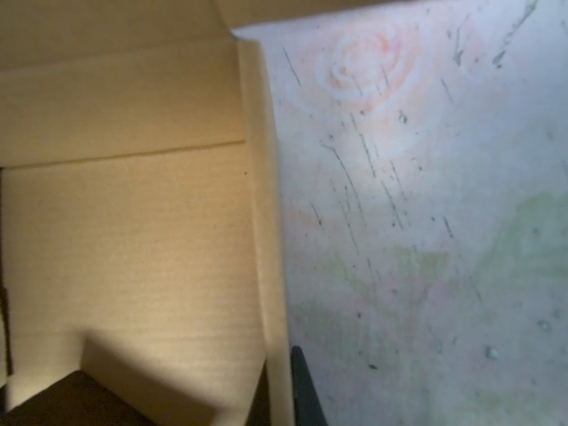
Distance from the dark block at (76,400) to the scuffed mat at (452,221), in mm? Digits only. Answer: 164
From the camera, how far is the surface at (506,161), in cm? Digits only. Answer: 9.1
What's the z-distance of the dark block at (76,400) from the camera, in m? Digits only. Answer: 0.094
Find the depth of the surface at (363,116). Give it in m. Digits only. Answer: 0.101
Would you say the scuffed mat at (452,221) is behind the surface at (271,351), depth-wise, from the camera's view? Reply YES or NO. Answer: YES
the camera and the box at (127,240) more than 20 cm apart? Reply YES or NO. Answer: NO
